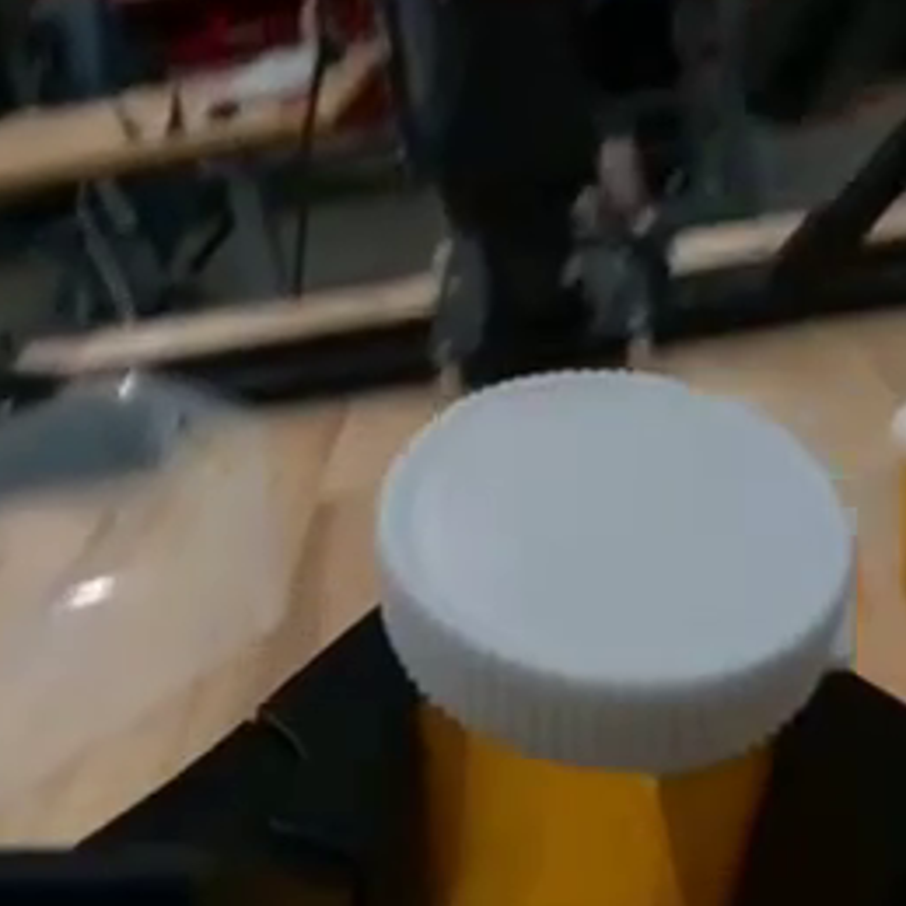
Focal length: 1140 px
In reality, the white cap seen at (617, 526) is 2.6 cm wide.
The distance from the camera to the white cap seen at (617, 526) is 6.5 cm.
